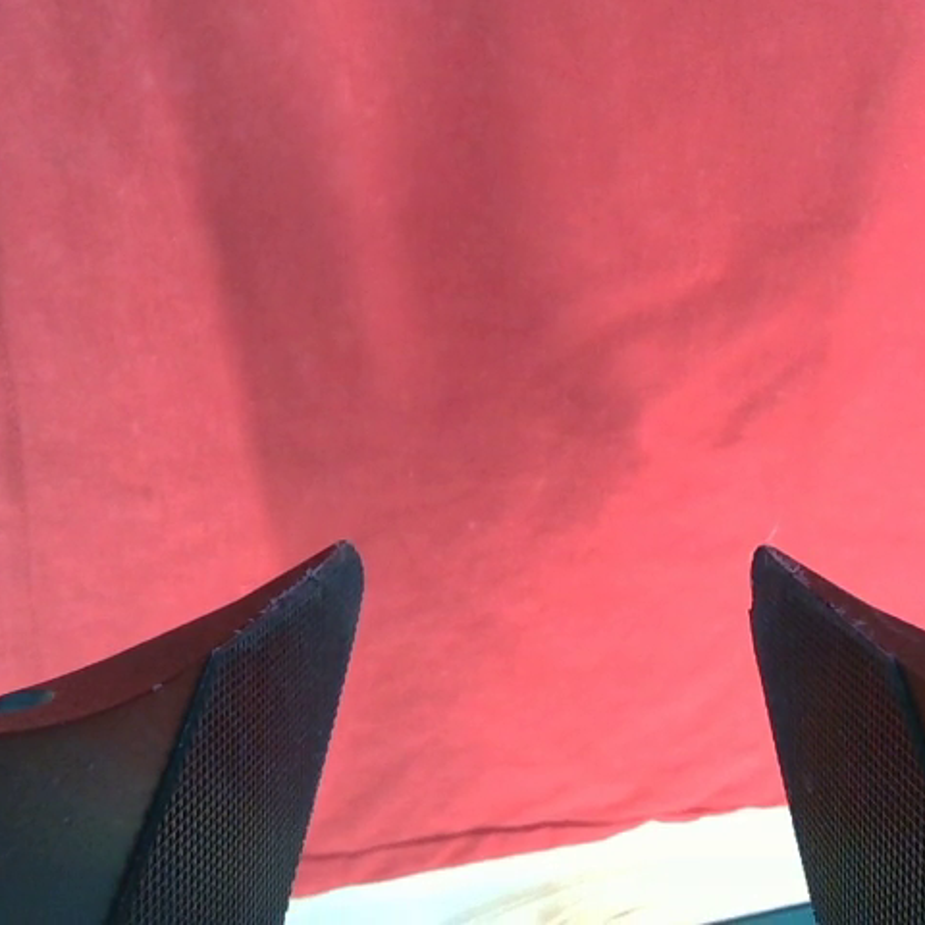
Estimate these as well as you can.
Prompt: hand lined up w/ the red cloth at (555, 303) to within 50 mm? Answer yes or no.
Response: yes

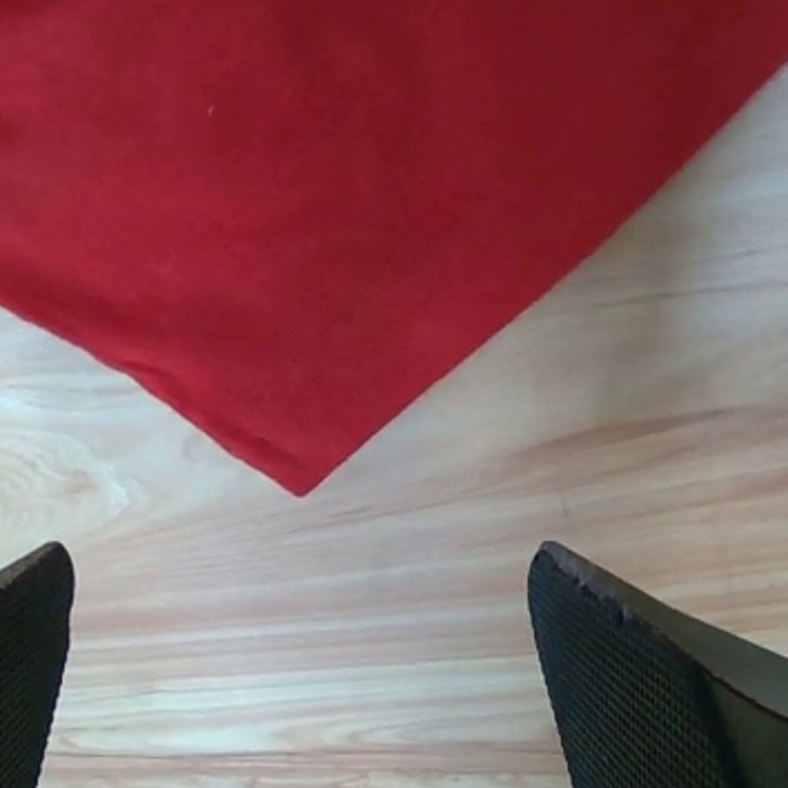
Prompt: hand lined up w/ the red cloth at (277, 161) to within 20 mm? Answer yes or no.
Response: no

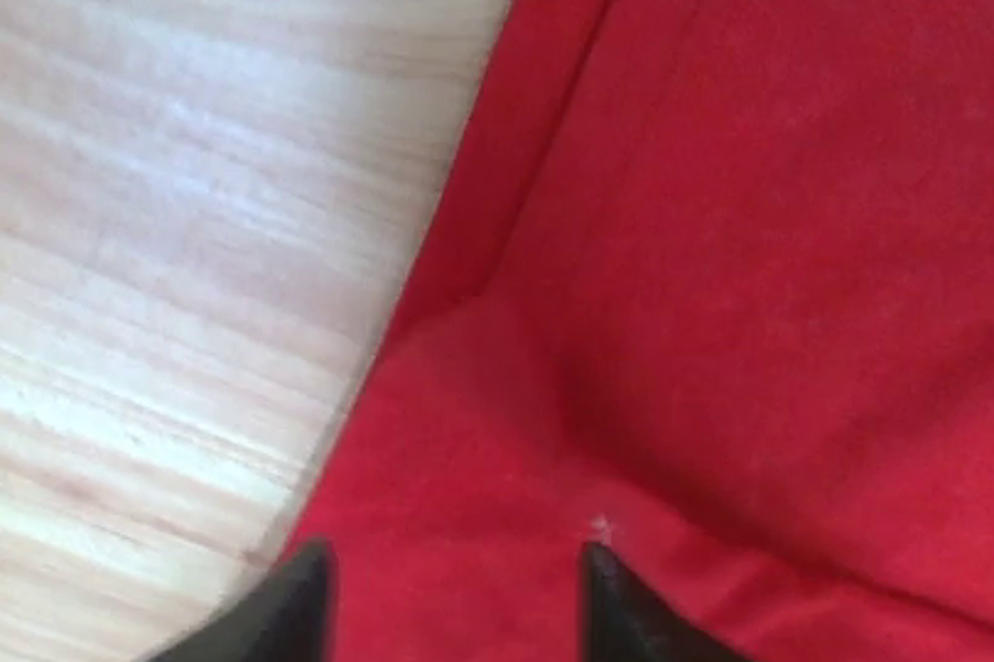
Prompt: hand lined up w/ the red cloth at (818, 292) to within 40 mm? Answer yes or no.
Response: no

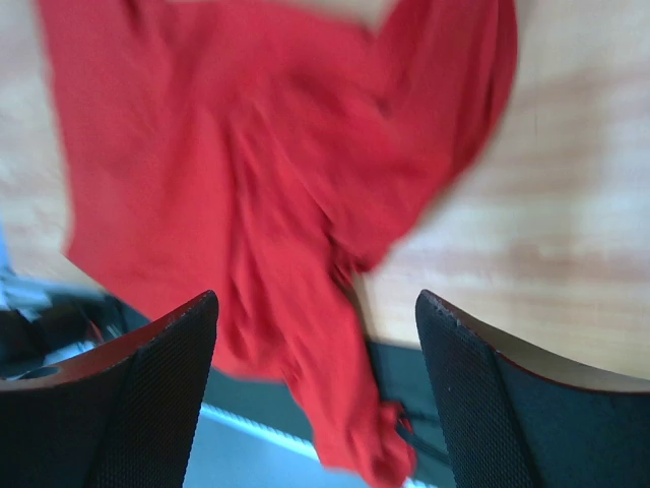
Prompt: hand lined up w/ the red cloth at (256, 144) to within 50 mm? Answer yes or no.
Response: no

